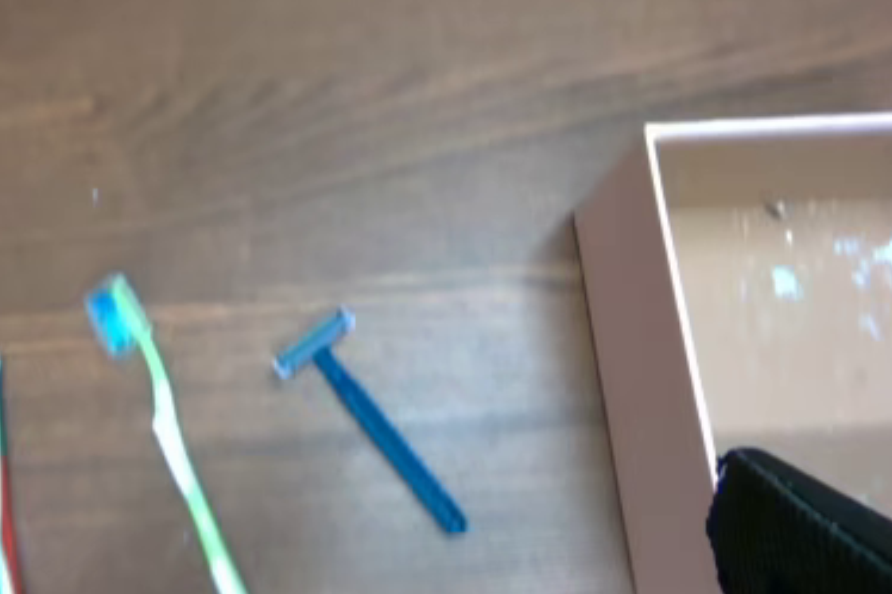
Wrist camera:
how much further forward from the gripper tips to the blue razor at x=375, y=425
Roughly 21.1 centimetres
left/right distance from the fingertips to the green-white toothbrush at x=180, y=461
7.4 centimetres to the left
How far must I translate sideways so my jaws align with the blue razor at x=375, y=425?
1.7 centimetres to the right
What distance separates the green-white toothbrush at x=180, y=461 from the camera?
Roughly 36.1 centimetres
